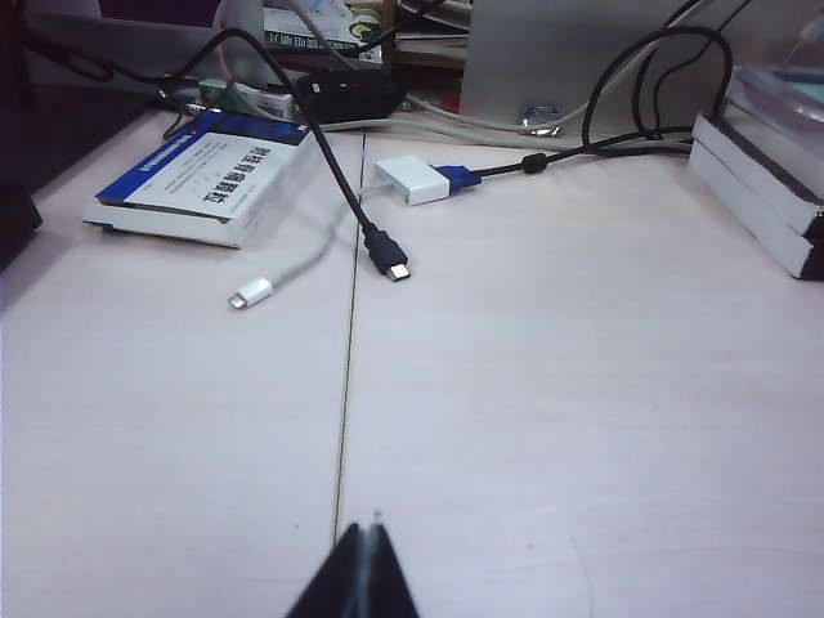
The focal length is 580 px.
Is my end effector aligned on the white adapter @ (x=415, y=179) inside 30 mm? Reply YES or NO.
NO
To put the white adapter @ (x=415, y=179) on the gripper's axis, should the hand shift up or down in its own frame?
For pointing at the white adapter @ (x=415, y=179), the required vertical shift in gripper coordinates is down.
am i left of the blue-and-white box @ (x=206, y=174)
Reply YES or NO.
NO
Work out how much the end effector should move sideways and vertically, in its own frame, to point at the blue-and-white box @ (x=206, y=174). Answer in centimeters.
Move 15.2 cm to the left and 4.1 cm down.
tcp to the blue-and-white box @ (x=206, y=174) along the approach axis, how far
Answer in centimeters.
35.7 cm ahead.
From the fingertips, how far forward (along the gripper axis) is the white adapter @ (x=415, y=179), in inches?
Estimated 15.8 in.
